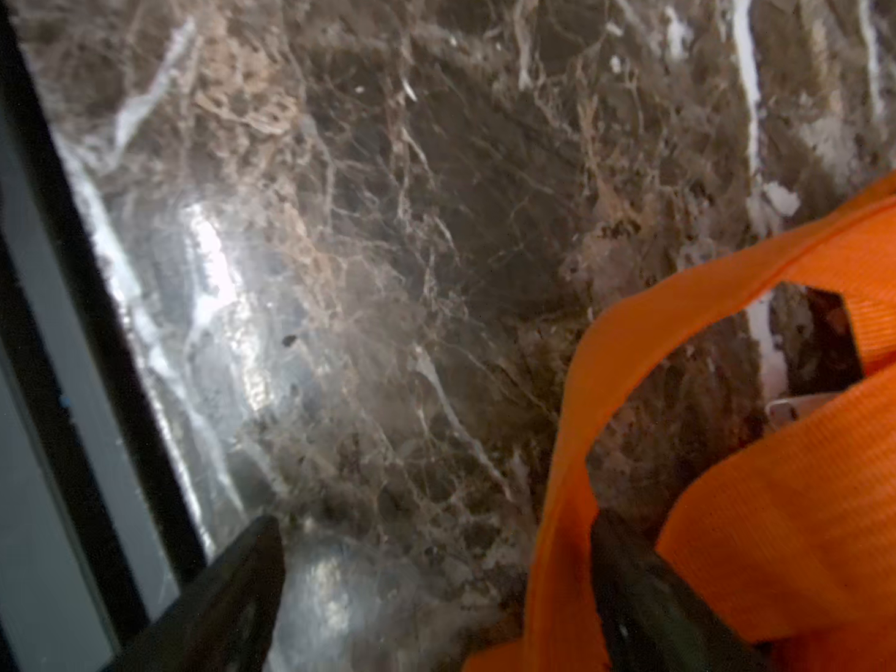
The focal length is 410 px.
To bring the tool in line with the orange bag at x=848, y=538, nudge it right.
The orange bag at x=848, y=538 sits 3.9 in from the camera.
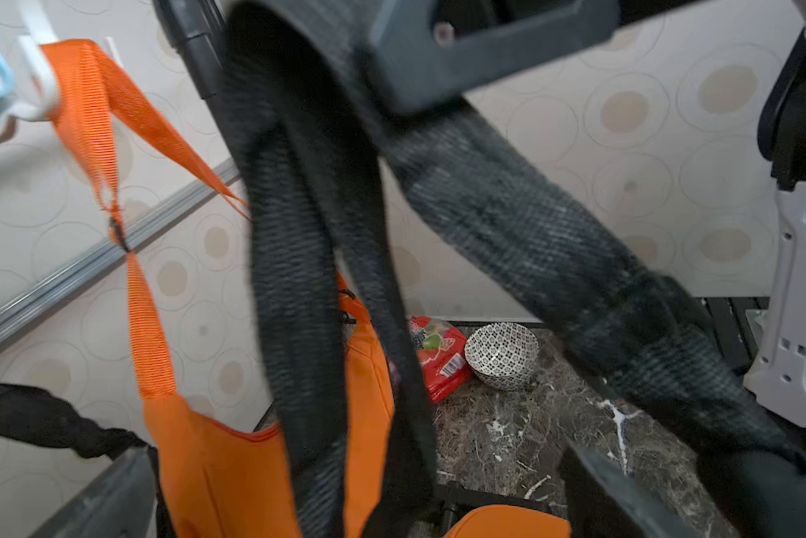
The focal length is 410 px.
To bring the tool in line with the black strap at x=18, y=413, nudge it left.
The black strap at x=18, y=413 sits 10.2 in from the camera.
